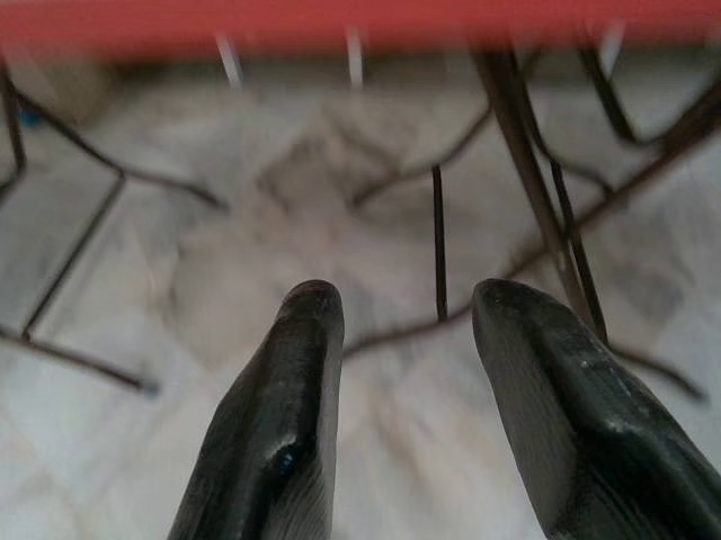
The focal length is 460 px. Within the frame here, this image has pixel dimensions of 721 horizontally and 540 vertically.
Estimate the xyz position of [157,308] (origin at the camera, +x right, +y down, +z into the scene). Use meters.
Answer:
(-0.408, 0.081, 0.923)

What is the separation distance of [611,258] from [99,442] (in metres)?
1.021

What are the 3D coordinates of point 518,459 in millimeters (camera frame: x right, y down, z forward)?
(29, 34, 82)

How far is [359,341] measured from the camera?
2.789ft

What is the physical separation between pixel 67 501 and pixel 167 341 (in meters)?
0.294

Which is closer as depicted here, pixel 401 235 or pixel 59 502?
pixel 59 502

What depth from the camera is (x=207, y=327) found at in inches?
35.06

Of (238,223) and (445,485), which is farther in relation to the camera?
(238,223)

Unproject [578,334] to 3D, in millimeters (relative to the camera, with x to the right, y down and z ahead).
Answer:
(33, 10, 69)

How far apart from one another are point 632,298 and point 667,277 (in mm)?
97

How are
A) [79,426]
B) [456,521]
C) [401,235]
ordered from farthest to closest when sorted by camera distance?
[401,235] → [79,426] → [456,521]

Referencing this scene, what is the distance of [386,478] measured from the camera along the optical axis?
2.367 ft

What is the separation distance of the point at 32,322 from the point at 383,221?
688 millimetres

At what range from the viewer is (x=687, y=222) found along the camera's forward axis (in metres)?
0.968

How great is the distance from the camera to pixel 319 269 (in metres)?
0.947

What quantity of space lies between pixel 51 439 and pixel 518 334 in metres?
0.971

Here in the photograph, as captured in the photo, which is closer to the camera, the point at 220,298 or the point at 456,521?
the point at 456,521

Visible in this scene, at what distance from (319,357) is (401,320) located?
810mm

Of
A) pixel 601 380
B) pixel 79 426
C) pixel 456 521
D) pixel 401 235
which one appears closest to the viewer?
pixel 601 380

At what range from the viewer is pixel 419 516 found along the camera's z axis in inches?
26.99

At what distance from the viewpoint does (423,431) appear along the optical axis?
2.491 ft

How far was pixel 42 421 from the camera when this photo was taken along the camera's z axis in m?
0.824

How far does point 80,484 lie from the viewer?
76.1 cm
